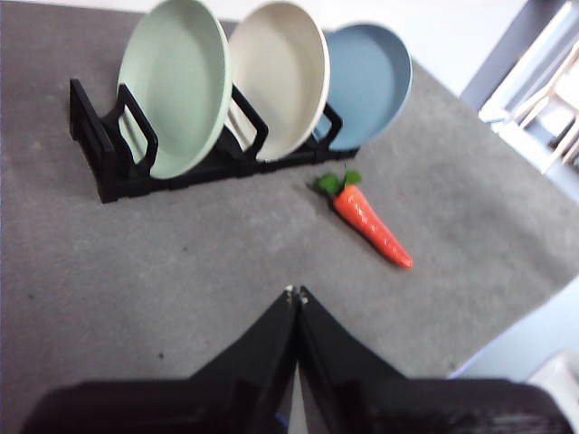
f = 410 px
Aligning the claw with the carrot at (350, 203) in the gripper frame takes 7.2cm to the right and 10.1cm down.
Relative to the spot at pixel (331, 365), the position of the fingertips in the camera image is higher.
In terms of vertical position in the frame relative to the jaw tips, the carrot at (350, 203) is further up.
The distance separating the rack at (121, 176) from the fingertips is 39.1cm.
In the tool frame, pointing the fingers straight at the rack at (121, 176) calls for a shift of 19.6cm to the left and 4.7cm down.
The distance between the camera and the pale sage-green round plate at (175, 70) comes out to 49.0cm.
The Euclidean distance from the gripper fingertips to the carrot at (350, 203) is 41.7cm.
